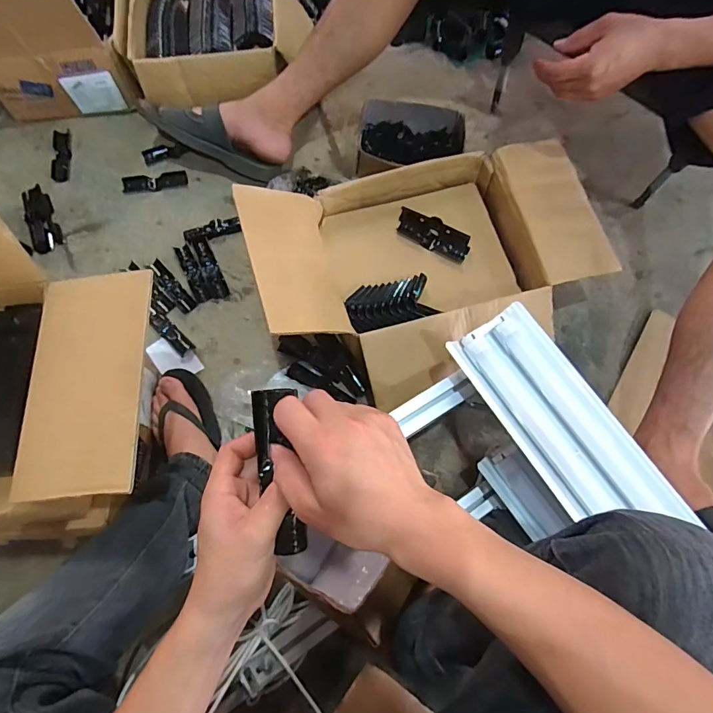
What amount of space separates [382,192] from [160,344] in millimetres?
493

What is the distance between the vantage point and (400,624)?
1.791 ft

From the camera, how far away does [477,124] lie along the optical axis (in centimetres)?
102.1

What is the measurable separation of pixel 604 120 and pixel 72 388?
4.016ft

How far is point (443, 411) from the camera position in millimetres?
617

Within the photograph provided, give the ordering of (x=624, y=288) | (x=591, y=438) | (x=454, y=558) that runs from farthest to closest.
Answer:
(x=624, y=288), (x=591, y=438), (x=454, y=558)

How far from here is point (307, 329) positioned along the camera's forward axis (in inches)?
24.69

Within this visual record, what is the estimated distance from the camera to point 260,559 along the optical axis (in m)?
0.296

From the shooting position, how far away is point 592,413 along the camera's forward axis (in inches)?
22.06

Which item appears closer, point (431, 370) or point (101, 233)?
point (431, 370)

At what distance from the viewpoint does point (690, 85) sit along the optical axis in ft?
2.282

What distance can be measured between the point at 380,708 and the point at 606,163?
1.136 meters

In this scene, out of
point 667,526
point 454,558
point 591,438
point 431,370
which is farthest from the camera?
point 431,370

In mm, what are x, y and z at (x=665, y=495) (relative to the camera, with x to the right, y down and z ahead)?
(357, 164, 511)

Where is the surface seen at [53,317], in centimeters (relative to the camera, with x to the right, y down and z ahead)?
(-36.7, -4.5, 52.5)

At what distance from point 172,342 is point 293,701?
2.014 feet

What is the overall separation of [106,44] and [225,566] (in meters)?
1.026

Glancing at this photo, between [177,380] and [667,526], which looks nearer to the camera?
[667,526]

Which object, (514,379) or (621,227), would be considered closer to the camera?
(514,379)

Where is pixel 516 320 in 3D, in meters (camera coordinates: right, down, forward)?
(0.210, -0.045, 0.594)

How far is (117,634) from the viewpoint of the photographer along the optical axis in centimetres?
40.5

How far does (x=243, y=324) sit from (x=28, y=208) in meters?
0.494

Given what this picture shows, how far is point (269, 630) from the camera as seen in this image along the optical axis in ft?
1.952
